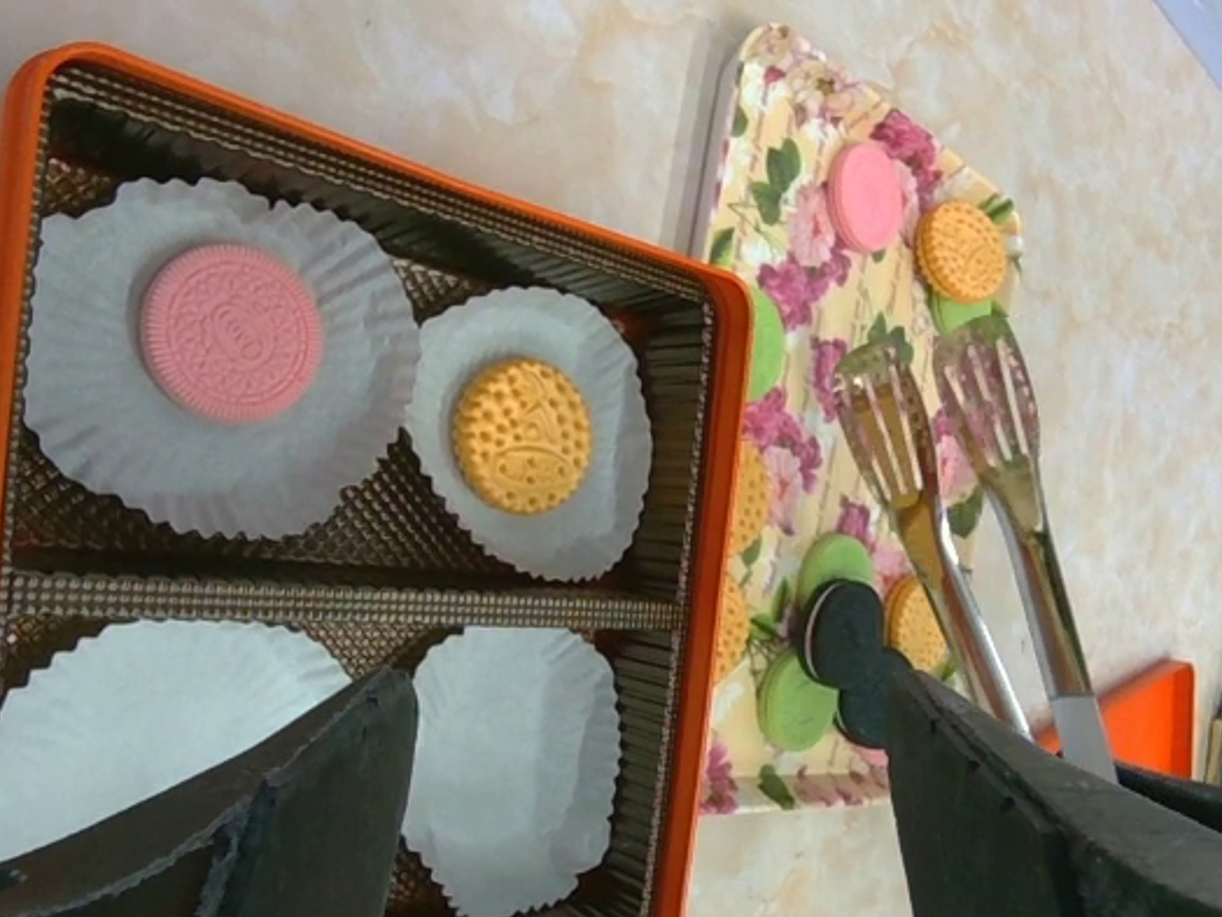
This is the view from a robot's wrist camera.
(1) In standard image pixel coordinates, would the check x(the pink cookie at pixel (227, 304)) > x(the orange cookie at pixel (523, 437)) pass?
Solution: no
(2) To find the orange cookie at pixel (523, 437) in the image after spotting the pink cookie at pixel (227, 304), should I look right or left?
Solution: right
